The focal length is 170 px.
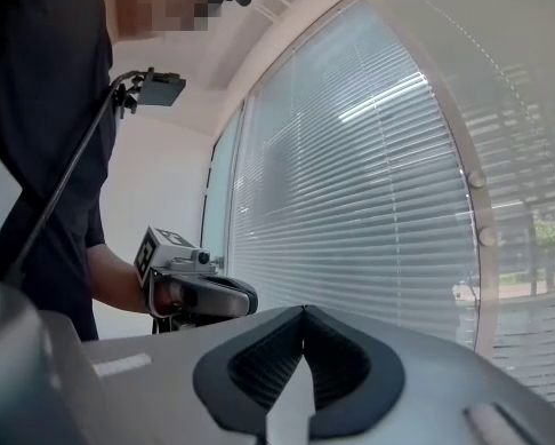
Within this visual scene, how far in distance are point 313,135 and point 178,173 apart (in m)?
1.775

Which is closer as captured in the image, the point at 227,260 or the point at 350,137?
the point at 350,137

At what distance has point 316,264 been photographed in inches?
19.17

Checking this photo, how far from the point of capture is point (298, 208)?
585 millimetres

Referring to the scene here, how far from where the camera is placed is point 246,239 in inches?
34.93

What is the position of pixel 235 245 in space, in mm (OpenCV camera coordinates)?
(-240, 130, 988)

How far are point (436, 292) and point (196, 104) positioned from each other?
9.379ft

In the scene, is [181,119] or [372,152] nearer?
[372,152]

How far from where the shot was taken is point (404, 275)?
28.3 centimetres

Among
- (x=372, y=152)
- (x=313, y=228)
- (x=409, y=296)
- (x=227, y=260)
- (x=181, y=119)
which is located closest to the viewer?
(x=409, y=296)

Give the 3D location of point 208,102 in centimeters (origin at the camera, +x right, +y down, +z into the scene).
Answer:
(-100.9, -165.2, 210.3)

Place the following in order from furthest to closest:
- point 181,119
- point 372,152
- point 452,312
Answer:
point 181,119
point 372,152
point 452,312

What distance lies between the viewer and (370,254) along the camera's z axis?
356 millimetres

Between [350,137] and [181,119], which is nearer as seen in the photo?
[350,137]

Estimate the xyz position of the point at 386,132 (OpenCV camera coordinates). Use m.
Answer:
(0.263, -0.228, 0.346)

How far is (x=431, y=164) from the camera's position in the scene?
0.256m

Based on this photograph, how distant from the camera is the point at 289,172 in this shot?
2.156 feet

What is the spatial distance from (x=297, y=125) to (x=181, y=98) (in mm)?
2267

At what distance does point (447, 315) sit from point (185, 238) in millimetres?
2003

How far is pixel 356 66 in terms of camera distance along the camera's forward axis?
0.431m

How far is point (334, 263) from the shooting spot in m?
0.438

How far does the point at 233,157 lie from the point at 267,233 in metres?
0.709

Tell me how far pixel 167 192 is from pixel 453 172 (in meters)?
2.158
